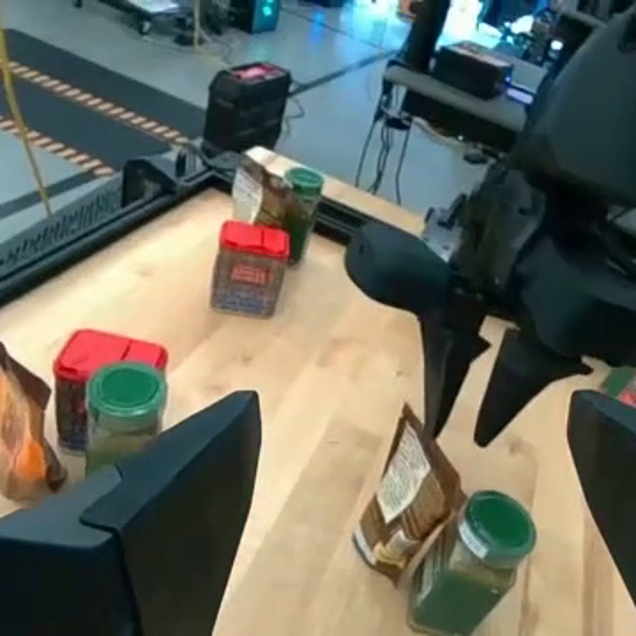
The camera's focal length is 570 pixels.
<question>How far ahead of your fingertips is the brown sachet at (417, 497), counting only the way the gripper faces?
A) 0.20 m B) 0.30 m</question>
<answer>A</answer>
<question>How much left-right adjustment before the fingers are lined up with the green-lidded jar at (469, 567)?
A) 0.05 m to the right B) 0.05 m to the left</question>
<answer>A</answer>
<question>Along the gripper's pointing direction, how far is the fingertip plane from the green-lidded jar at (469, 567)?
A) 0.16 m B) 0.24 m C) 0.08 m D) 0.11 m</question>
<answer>A</answer>
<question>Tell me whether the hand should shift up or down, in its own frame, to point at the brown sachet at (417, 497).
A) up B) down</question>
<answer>B</answer>
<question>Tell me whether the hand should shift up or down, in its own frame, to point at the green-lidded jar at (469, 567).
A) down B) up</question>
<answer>A</answer>
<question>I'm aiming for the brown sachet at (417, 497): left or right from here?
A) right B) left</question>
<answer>A</answer>
